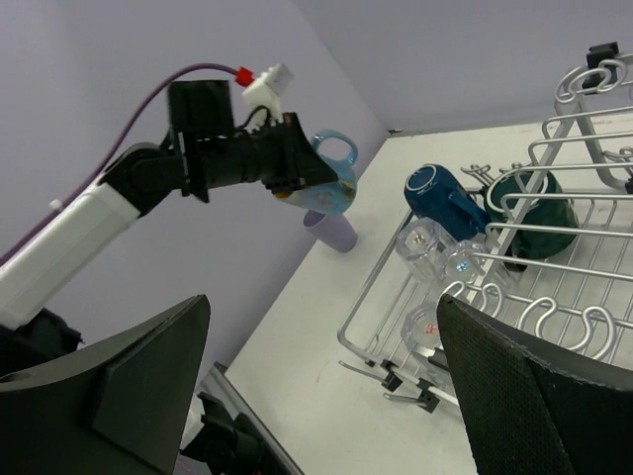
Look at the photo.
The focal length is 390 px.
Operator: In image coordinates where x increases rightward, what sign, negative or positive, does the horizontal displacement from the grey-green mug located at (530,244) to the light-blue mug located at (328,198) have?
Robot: negative
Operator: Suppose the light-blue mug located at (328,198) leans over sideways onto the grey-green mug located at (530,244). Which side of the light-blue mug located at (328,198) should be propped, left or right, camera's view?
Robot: right
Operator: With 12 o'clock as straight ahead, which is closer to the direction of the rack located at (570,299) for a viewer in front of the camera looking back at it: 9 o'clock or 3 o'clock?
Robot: 9 o'clock
